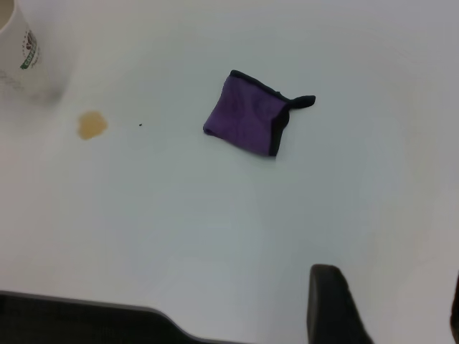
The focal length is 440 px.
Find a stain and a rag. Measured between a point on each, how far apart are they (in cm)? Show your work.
Stain: at (92, 126), depth ≈ 59.5 cm
Rag: at (252, 122), depth ≈ 59.2 cm
Offset in the image plane ≈ 21.7 cm
Depth offset = 59.5 − 59.2 = 0.3 cm
Distance = √(offset in the image plane² + depth offset²) = √(21.7² + 0.3²) = 21.7 cm
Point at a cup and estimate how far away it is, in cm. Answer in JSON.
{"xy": [20, 54], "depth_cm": 52.2}
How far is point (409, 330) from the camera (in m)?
0.466
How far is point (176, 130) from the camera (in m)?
0.593
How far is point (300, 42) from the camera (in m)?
0.683
